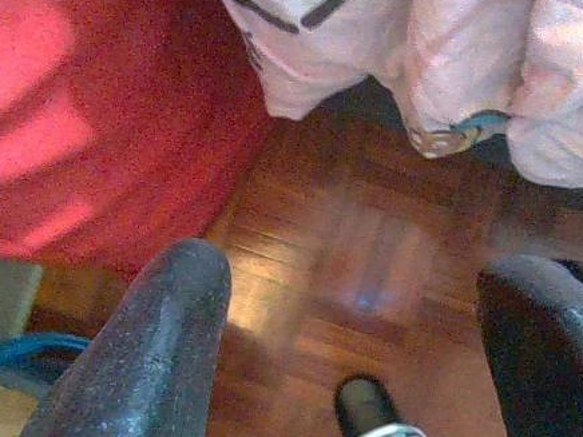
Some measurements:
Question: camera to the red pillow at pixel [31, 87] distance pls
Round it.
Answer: 12 inches

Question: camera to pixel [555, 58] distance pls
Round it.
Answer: 11 inches

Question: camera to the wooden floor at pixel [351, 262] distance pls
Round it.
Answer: 26 inches

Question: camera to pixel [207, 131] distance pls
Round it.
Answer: 20 inches

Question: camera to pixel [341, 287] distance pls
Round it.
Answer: 26 inches

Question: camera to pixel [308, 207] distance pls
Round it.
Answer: 26 inches

